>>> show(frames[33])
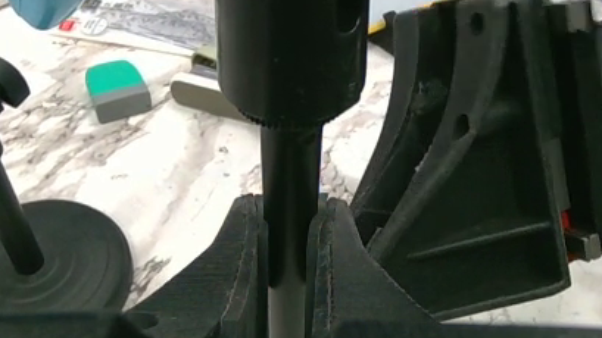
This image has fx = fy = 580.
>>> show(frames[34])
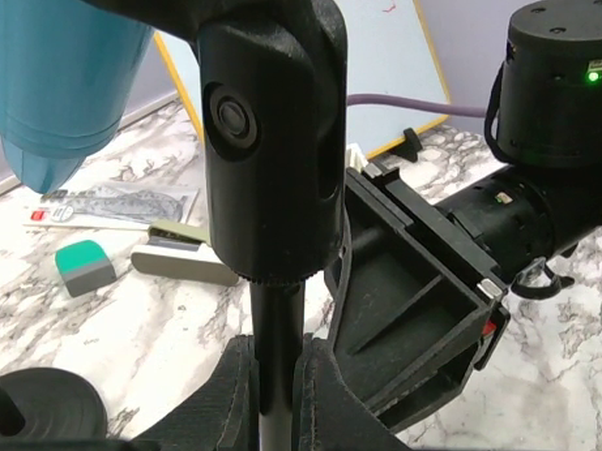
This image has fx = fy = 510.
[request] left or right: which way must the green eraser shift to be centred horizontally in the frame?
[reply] Right
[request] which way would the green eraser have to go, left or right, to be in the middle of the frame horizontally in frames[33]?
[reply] Right
